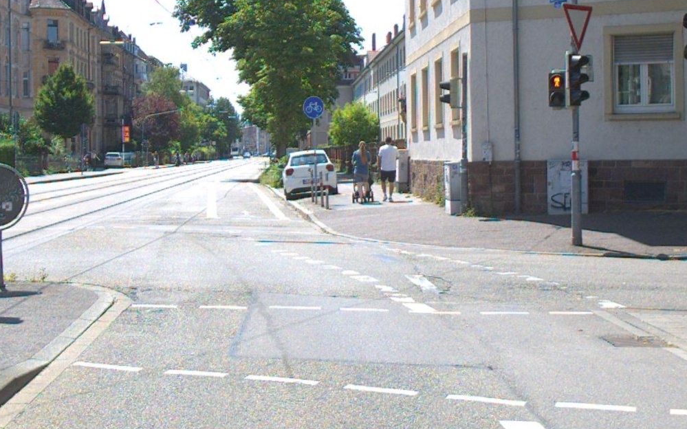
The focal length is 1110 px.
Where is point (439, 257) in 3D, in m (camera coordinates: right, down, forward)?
(1.41, 0.60, 16.41)

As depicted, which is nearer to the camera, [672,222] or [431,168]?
[672,222]

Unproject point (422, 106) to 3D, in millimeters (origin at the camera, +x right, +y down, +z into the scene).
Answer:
(2240, -2918, 31687)

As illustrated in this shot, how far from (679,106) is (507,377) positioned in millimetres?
15427

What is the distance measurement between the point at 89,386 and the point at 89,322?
8.76 feet

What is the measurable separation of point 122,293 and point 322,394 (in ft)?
16.1

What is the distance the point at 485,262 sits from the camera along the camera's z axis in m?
15.8

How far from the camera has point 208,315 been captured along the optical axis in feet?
34.5

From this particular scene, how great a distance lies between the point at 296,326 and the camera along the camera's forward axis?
10032mm

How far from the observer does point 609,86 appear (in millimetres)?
22585

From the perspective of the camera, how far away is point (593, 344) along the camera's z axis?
9385mm

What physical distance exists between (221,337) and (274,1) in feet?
142

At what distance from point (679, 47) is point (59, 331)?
1608cm

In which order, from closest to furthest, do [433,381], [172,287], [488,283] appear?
[433,381]
[172,287]
[488,283]

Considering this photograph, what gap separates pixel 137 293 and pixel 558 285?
15.9 feet

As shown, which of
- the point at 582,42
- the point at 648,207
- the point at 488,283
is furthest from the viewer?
the point at 648,207

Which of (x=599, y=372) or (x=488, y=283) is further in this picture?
(x=488, y=283)

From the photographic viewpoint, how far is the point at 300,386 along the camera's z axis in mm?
7399

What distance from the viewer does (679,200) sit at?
73.0 feet

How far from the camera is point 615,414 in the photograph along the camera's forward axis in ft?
22.6

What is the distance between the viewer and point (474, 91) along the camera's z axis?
76.6ft

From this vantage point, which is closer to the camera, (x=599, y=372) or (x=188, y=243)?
(x=599, y=372)

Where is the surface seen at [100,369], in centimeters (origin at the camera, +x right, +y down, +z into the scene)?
(-175, 106, 797)
